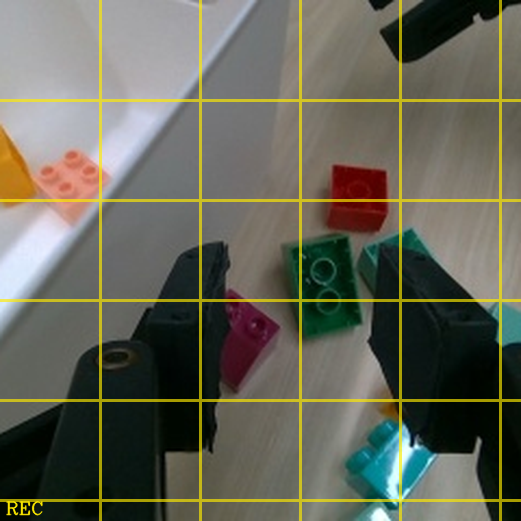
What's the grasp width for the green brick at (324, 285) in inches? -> Maybe 1.4 inches.
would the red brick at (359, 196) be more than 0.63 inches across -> Yes
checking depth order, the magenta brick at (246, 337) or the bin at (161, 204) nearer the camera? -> Looks like the bin.
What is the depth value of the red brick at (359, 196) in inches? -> Somewhere near 10.9 inches.
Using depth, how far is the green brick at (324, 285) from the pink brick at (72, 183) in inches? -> The distance is about 5.8 inches.
